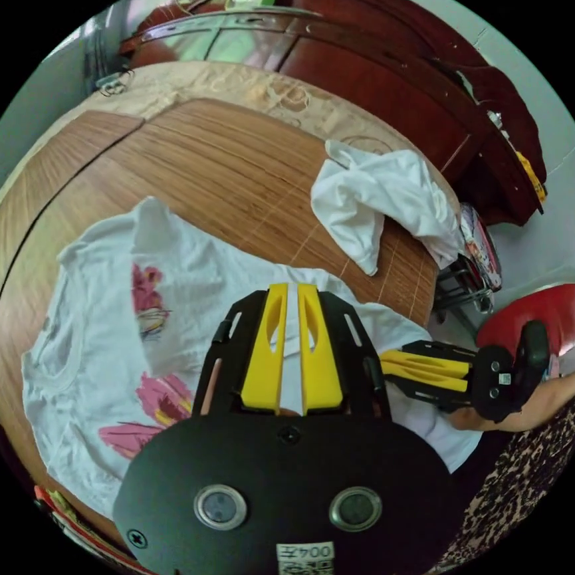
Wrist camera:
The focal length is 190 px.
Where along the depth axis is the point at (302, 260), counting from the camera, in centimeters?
~28.9 cm
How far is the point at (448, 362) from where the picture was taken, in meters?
~0.182 m
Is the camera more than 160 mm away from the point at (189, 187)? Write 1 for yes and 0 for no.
1
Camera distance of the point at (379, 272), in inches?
~12.3 in
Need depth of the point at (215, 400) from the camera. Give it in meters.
~0.058 m
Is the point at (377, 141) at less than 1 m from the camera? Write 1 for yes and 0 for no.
1
